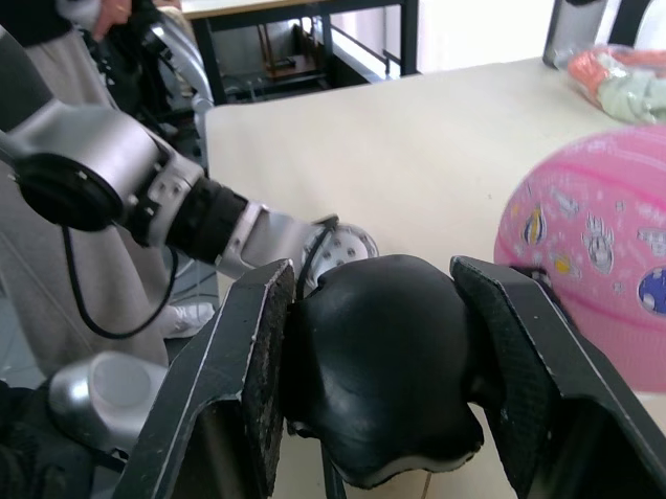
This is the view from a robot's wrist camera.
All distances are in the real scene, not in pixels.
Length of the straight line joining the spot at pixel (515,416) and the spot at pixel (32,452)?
40.1 cm

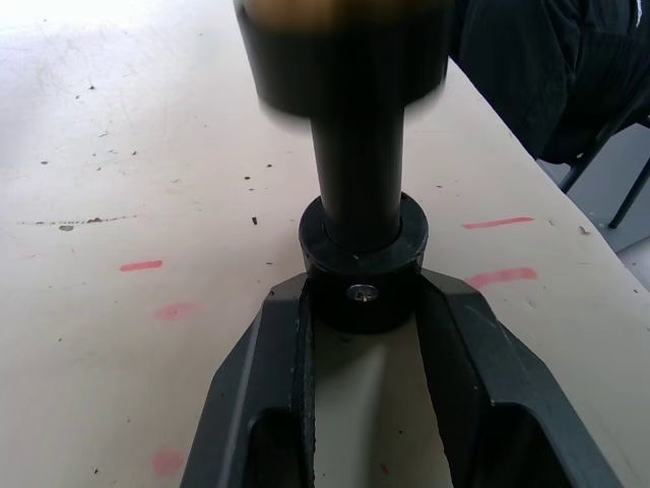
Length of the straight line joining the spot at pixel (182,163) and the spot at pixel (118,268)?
5.0 cm

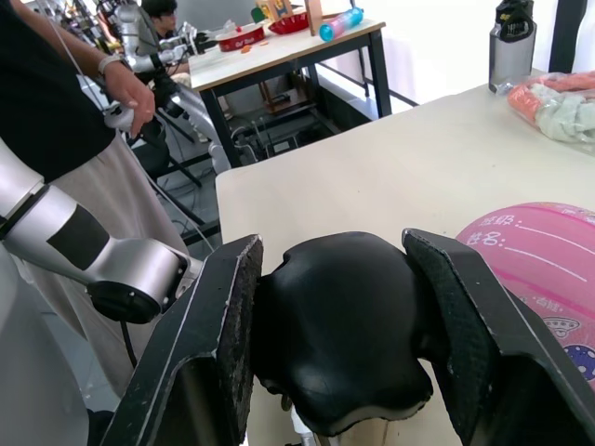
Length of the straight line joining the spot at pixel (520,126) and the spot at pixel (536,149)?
8.9 cm

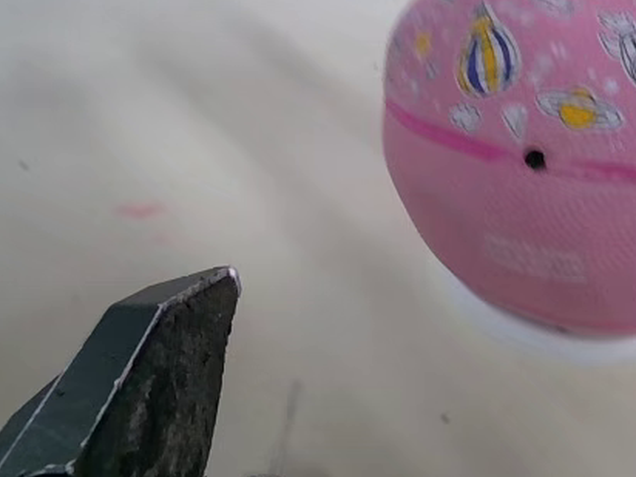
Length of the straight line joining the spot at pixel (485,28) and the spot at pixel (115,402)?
16.2 cm

